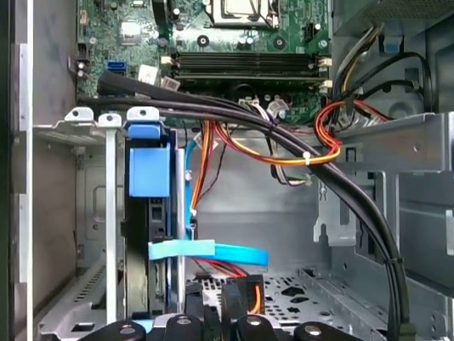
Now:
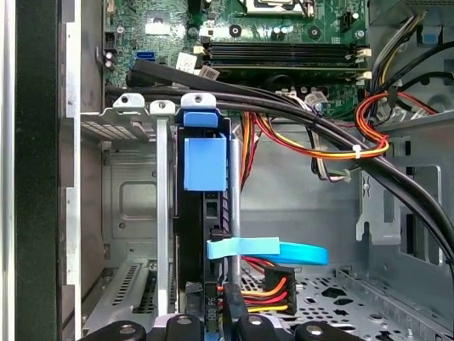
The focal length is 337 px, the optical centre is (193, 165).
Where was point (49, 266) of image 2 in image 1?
[2, 265]
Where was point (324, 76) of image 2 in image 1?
[286, 84]
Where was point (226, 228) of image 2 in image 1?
[169, 231]
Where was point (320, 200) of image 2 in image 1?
[286, 203]
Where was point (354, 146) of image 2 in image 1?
[304, 153]
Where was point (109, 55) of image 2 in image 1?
[81, 65]
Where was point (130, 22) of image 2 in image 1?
[102, 33]
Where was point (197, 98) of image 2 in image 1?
[142, 111]
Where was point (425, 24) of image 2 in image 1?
[386, 34]
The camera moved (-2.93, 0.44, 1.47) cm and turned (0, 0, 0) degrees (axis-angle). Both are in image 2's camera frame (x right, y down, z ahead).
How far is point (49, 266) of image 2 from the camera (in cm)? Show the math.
Match in image 1: (2, 265)
Lens distortion: small
Corrected for the turn = (2, 265) rotated by (0, 0, 0) degrees = (2, 265)
Shift in x = 2 − 49 = -47 px
Pixels from centre = 2 − 193 = -191 px
Depth = (focal length × move right − pixels from centre × move ahead) / shift = (337 × (-2.93) − (-191) × 1.47) / (-47) = (-987.41 − (-280.77)) / (-47) = -706.64 / (-47) = 15.0 cm
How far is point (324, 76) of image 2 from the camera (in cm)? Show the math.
Match in image 1: (286, 84)
Lens distortion: small
Corrected for the turn = (286, 84) rotated by (0, 0, 0) degrees = (286, 84)
Shift in x = 286 − 324 = -38 px
Pixels from centre = 286 − 193 = 93 px
Depth = (focal length × move right − pixels from centre × move ahead) / shift = (337 × (-2.93) − 93 × 1.47) / (-38) = (-987.41 − 136.71) / (-38) = -1124.12 / (-38) = 29.6 cm
